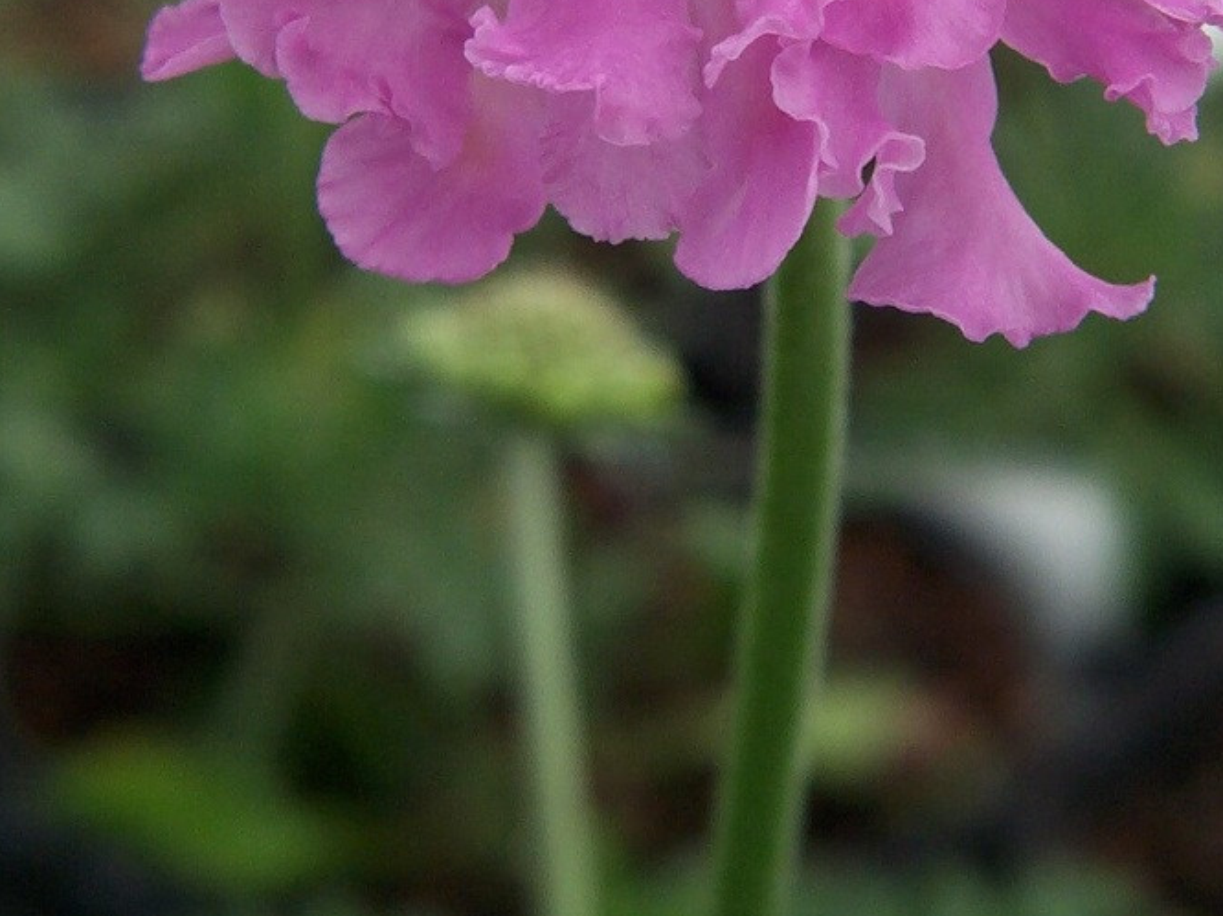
Q: What's the end-to-end length of the green bud in mm?
A: Approximately 14 mm
Q: distance from camera to the ruffled pink petal at (976, 230) in mm?
A: Approximately 116 mm
Q: In the actual world, the green bud at (544, 349) is how far from the ruffled pink petal at (976, 230) in mm?
A: Approximately 53 mm
